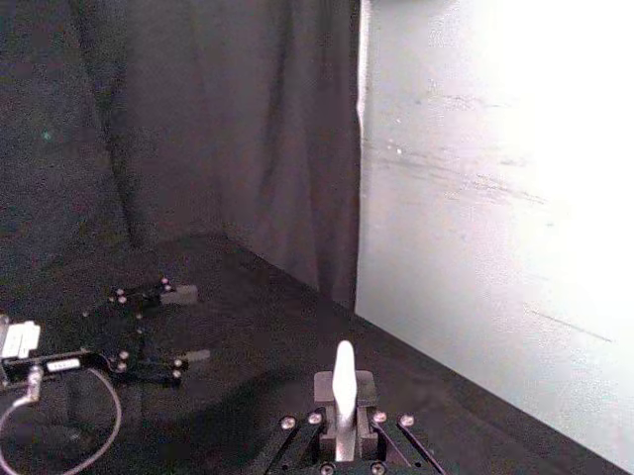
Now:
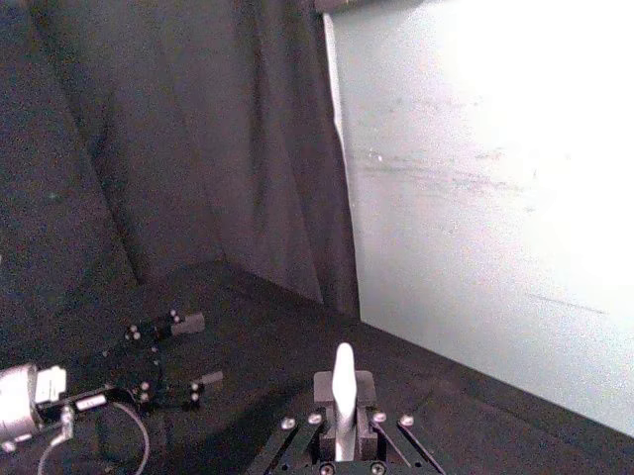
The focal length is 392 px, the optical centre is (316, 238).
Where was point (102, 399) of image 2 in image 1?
[76, 363]
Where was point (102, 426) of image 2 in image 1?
[73, 391]
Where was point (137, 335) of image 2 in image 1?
[122, 300]
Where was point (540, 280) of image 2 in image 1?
[549, 299]
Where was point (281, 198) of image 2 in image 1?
[291, 178]
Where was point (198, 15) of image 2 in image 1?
out of view
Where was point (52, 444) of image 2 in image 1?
[15, 405]
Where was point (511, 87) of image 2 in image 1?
[552, 92]
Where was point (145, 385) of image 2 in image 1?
[124, 354]
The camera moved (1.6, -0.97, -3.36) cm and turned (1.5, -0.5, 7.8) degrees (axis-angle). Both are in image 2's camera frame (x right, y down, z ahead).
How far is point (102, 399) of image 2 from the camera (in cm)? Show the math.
In image 1: (76, 363)
Lens distortion: small
With the camera's turn undone = (76, 363) rotated by (-1.5, 0.5, -7.8) degrees = (98, 405)
Parallax in y = 405 − 399 = 6 px, too small to triangulate
Depth ≈ 34.4 cm
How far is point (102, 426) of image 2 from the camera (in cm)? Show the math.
In image 1: (73, 391)
Lens distortion: small
With the camera's turn undone = (73, 391) rotated by (-1.5, 0.5, -7.8) degrees = (99, 434)
Parallax in y = 434 − 426 = 8 px, too small to triangulate
Depth ≈ 45.2 cm
